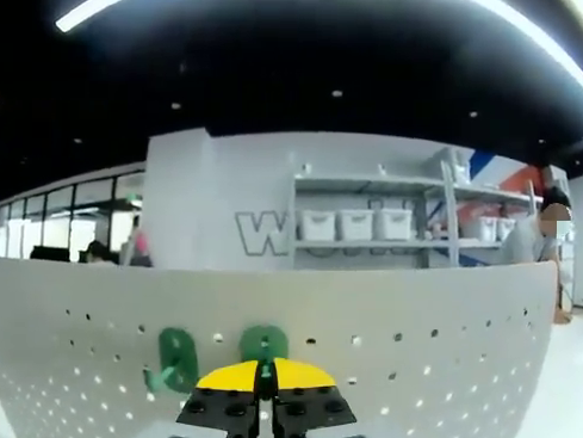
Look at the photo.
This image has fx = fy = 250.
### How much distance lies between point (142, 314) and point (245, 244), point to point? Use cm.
approx 253.6 centimetres

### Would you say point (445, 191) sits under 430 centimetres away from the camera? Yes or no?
yes

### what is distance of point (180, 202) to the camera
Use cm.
About 252.9 centimetres from the camera.

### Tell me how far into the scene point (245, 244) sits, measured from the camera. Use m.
Somewhere near 2.623 metres.

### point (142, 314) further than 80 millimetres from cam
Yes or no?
yes

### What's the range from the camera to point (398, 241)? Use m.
Point (398, 241) sits about 2.005 metres away.

